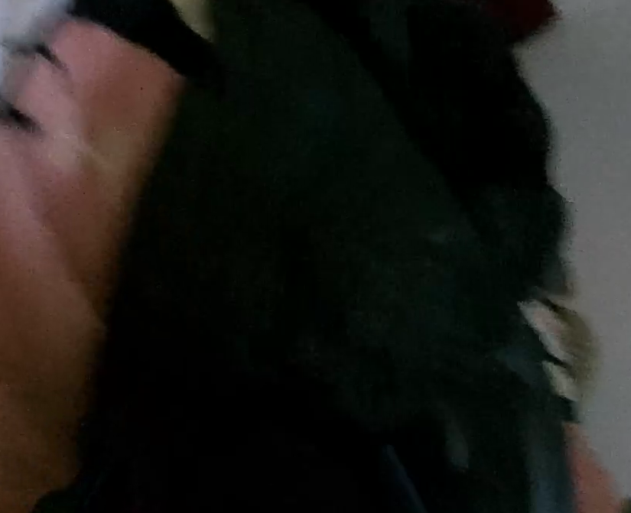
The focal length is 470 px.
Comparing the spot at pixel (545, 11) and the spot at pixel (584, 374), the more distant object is the spot at pixel (545, 11).
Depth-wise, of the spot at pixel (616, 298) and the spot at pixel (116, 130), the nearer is the spot at pixel (116, 130).
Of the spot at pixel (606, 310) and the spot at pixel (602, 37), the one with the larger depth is the spot at pixel (602, 37).
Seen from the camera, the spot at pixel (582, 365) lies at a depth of 1.06 metres.
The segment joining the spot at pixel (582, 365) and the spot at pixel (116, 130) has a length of 1.24 metres.
